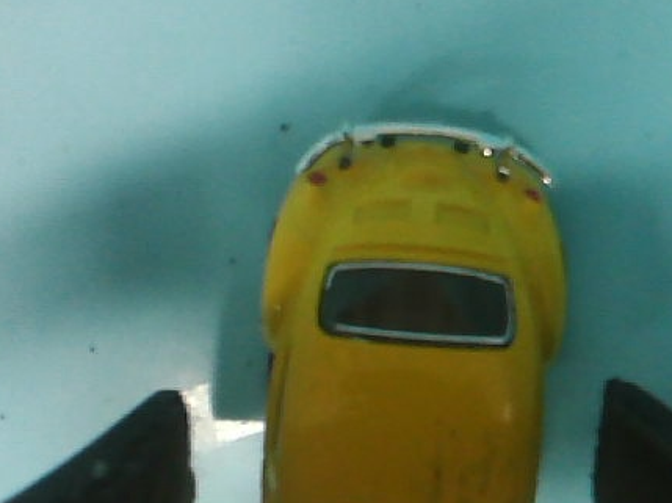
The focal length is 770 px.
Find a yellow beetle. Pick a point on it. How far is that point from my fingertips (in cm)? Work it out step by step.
Where the fingertips would meet: at (385, 479), depth ≈ 11.6 cm
Yellow beetle: at (412, 298), depth ≈ 10.5 cm
Forward = object depth − fingertip depth = 10.5 − 11.6 = -1.1 cm
Right of the fingertips ≈ 0.4 cm
Down from the fingertips ≈ -2.8 cm
Total distance = √(forward² + right² + down²) = √((-1.1)² + 0.4² + (-2.8)²) = 3.0 cm
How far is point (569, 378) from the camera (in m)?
0.136
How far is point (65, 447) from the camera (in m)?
0.143
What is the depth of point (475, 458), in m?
0.102
